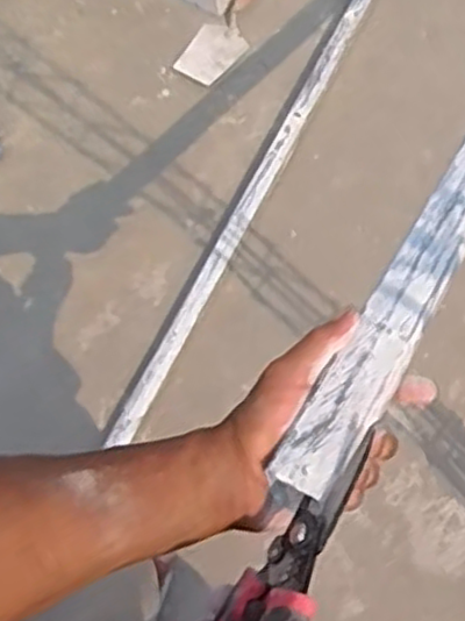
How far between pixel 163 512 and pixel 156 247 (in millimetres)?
1039

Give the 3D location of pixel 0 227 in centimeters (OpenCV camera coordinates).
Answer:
(-44.4, -16.4, 152.1)

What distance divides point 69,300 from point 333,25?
754 mm

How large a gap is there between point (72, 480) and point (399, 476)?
0.974 metres

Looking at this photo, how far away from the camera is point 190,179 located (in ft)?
4.855

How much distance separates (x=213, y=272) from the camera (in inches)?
54.91

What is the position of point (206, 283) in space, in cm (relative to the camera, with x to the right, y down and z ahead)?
(-4.5, -5.2, 139.3)

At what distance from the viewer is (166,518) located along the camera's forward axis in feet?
1.416

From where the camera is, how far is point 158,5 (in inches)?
64.76

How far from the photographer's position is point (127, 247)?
145.7 centimetres

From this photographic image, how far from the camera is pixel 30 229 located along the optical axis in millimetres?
1513

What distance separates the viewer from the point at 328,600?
126.2cm

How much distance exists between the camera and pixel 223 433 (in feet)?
1.498

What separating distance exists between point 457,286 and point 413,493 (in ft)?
1.177

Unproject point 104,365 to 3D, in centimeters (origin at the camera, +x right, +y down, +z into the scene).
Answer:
(-22.1, 9.1, 138.9)

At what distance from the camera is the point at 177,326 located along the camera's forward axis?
137.7 cm

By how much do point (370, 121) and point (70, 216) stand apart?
60.9cm
